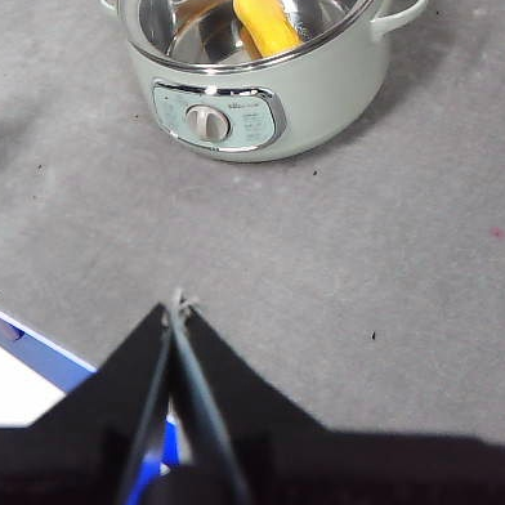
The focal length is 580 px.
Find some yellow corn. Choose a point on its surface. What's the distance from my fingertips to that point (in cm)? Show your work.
Where the fingertips would meet: at (178, 316), depth ≈ 13.4 cm
Yellow corn: at (268, 16), depth ≈ 54.3 cm
Ahead = object depth − fingertip depth = 54.3 − 13.4 = 40.9 cm
Right of the fingertips ≈ 8.4 cm
Down from the fingertips ≈ -20.2 cm
Total distance = √(ahead² + right² + down²) = √(40.9² + 8.4² + (-20.2)²) = 46.4 cm
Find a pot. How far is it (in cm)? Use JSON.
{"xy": [253, 90], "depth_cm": 46.0}
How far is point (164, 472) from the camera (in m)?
0.09
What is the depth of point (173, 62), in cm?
47.6
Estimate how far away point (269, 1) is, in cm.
55.4
